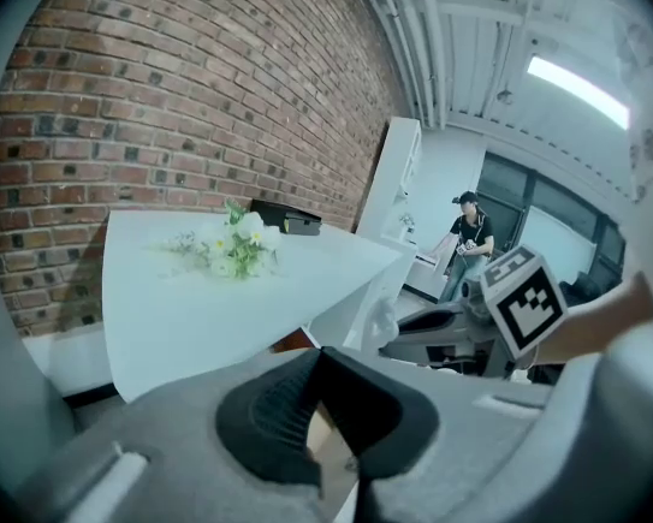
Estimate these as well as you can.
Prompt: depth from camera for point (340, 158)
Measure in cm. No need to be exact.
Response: ~116 cm

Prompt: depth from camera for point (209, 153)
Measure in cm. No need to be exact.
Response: ~52 cm

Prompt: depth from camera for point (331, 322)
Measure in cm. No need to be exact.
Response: ~95 cm

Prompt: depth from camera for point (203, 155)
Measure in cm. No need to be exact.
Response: ~50 cm

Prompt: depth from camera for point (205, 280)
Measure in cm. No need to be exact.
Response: ~23 cm

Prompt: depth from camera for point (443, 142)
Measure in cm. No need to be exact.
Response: ~215 cm

